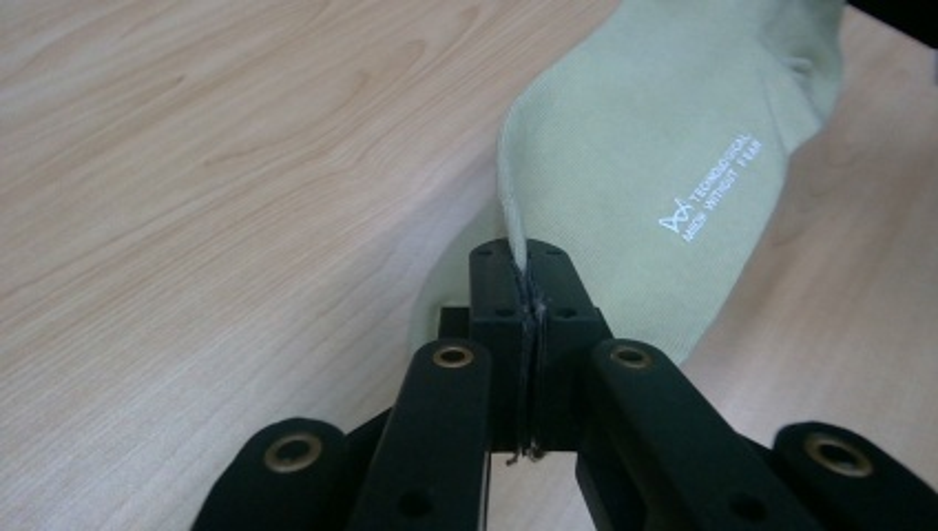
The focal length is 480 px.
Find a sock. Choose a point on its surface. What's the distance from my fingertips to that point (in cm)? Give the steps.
Where the fingertips would meet: pixel (510, 297), depth ≈ 11.4 cm
Sock: pixel (664, 167), depth ≈ 12.5 cm
Forward = object depth - fingertip depth = 12.5 - 11.4 = 1.1 cm
Right of the fingertips ≈ 4.1 cm
Down from the fingertips ≈ -3.3 cm
Straight-line distance = sqrt(forward^2 + right^2 + down^2) = sqrt(1.1^2 + 4.1^2 + (-3.3)^2) = 5.4 cm
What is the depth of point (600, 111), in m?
0.132
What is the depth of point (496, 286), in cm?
9.0
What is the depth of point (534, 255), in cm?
10.0
